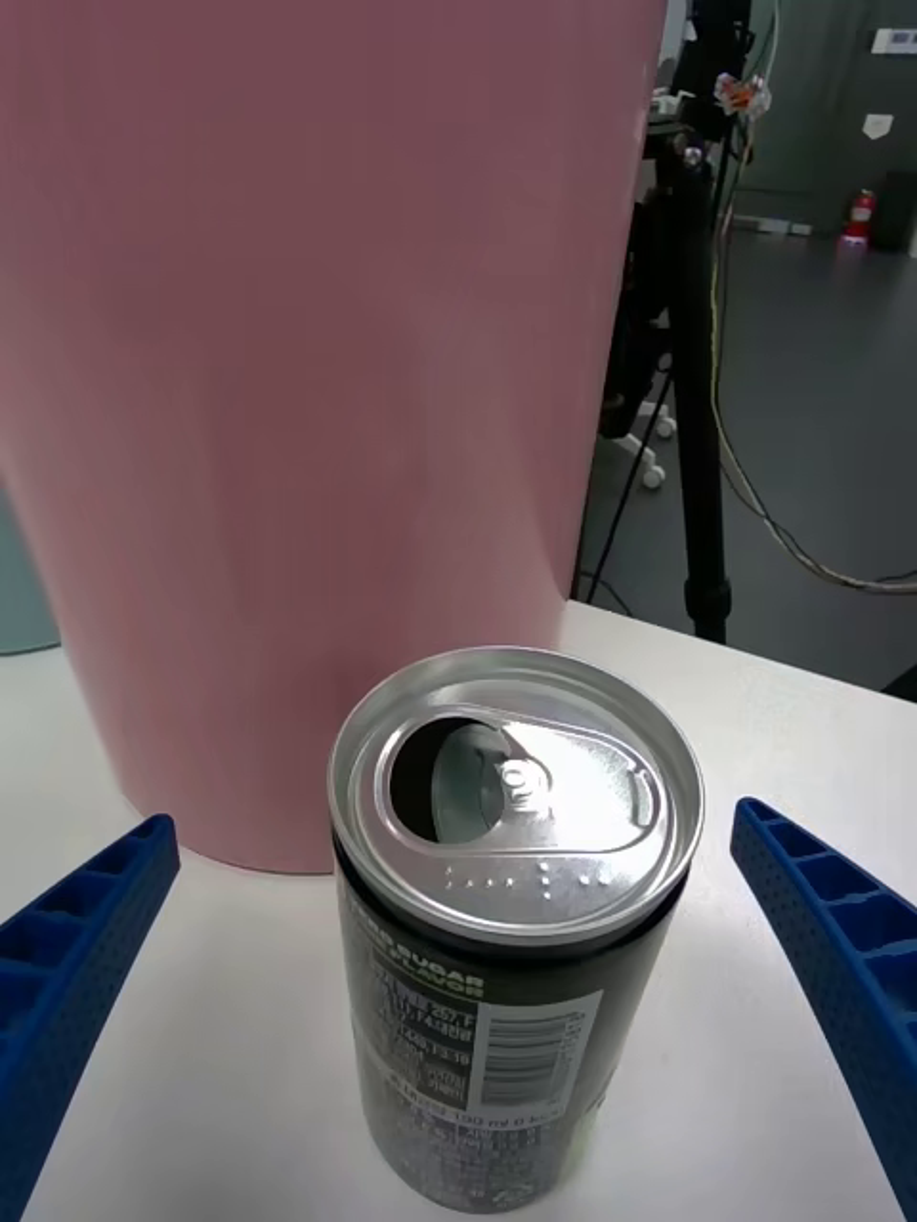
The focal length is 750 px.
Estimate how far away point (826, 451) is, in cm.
254.4
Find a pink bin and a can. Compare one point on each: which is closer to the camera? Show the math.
Pink bin: pixel (277, 367), depth ~ 11.8 cm
Can: pixel (507, 875), depth ~ 9.3 cm
Depths: 9.3 < 11.8
Closer to the camera: can
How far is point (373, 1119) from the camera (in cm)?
14.6
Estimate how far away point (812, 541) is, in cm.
206.3
